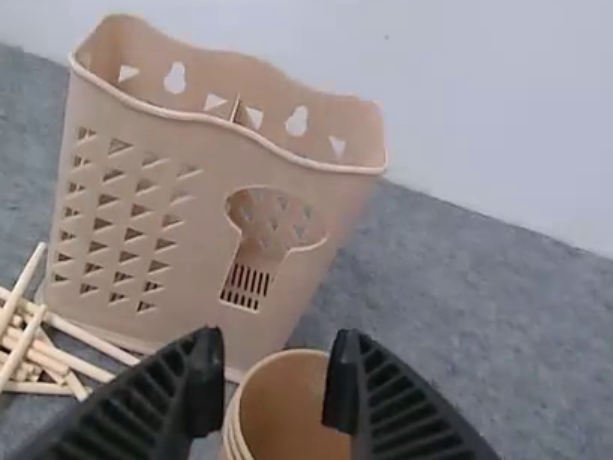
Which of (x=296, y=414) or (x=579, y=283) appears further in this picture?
(x=579, y=283)

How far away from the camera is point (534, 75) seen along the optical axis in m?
0.565

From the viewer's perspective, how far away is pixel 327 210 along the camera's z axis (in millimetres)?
310

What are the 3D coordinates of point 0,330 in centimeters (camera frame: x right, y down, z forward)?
(-15.6, 5.1, 34.1)

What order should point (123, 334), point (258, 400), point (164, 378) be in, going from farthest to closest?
1. point (123, 334)
2. point (258, 400)
3. point (164, 378)

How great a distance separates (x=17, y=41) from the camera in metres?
0.575

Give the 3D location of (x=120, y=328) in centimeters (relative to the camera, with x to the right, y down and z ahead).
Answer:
(-10.3, 5.5, 37.2)

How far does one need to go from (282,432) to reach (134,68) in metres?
0.197

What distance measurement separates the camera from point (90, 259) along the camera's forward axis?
34.2 cm

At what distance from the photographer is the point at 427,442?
0.097 metres

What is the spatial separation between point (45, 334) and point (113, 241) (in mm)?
72

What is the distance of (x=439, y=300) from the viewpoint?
51.6 centimetres

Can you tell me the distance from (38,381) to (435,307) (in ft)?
0.935

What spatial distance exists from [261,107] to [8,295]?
17.2 centimetres

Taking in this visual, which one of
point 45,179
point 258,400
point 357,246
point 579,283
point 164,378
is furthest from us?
point 579,283

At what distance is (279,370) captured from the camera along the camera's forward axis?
0.284 meters

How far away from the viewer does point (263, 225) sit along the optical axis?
0.405 meters

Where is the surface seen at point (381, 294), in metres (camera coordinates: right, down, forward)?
(0.055, 0.047, 0.495)

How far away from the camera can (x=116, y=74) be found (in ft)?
1.130

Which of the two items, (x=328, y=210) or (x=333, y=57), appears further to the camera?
(x=333, y=57)

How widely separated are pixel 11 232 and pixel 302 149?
0.624 feet

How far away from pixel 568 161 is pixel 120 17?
432mm

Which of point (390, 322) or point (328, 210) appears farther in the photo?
point (390, 322)
